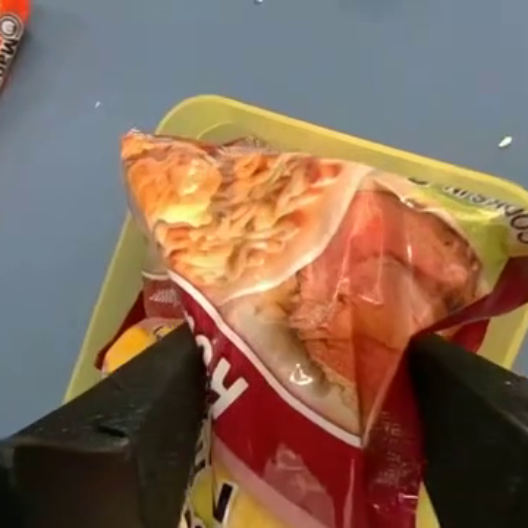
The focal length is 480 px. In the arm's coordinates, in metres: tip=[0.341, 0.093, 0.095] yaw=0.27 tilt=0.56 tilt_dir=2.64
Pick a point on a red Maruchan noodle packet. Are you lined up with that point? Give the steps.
Red Maruchan noodle packet: at (308, 294)
Spot straight below the gripper: (309, 344)
Error right in the picture: about 0.009 m
Error up in the picture: about 0.012 m
Picture right, in the arm's axes = (cos(yaw), sin(yaw)) = (cos(0.27), sin(0.27)) = (0.964, 0.267)
Picture up, in the arm's axes = (-sin(yaw), cos(yaw)) = (-0.267, 0.964)
Move = error right * picture right + error up * picture up = 0.009 * (0.964, 0.267) + 0.012 * (-0.267, 0.964) = (0.005, 0.014) m
New position = tip + move = (0.341, 0.093) + (0.005, 0.014) = (0.346, 0.107) m
Distance to move = sqrt(0.005^2 + 0.014^2) = 0.015 m
Lined up (within 0.02 m)? 0.015 < 0.02, so yes
